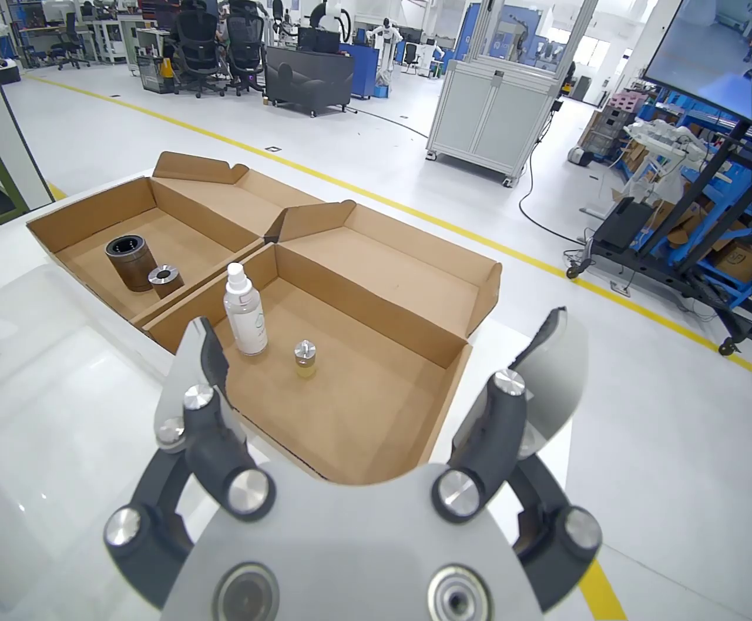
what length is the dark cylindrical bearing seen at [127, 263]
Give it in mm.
Roughly 85 millimetres at its longest.
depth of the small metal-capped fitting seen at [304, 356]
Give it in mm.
About 337 millimetres from the camera.
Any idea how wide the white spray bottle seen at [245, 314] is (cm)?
About 4.0 centimetres, judging by the image.
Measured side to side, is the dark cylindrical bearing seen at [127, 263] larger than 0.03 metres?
Yep
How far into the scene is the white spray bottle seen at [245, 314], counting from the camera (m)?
I'd say 0.319 metres.
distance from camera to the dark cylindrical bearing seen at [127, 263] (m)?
It's 0.384 metres away.
